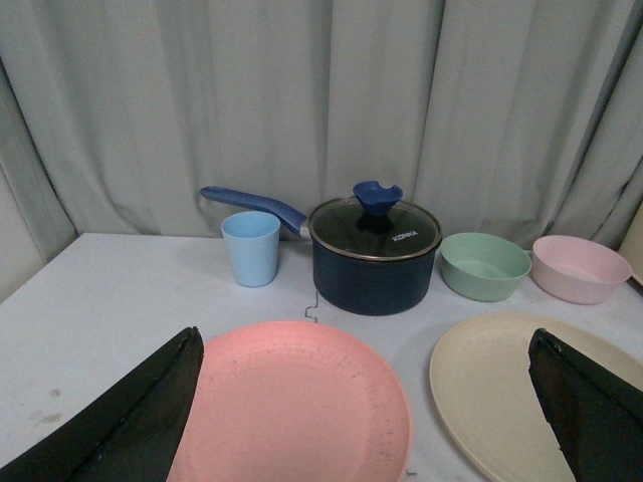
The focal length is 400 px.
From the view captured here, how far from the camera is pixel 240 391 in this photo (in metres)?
0.397

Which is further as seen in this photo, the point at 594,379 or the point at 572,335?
the point at 572,335

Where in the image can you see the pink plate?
(292, 408)

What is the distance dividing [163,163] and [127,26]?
0.172 metres

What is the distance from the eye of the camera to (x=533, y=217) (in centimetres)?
60.7

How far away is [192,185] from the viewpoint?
588mm

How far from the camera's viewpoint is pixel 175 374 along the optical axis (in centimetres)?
8.4

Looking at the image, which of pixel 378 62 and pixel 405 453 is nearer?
pixel 405 453

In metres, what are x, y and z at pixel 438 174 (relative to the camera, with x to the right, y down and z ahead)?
(0.163, -0.101, 0.558)

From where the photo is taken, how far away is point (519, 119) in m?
0.524

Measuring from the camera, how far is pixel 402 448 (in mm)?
323

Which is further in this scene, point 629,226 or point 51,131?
point 629,226

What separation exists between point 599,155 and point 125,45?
0.623m

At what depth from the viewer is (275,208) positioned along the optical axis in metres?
0.553

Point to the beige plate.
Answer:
(503,393)

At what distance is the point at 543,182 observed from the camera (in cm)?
57.2

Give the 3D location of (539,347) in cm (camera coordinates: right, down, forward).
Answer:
(5.2, 2.4, 9.5)

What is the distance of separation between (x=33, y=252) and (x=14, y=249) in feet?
0.112

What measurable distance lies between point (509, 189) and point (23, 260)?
2.298ft
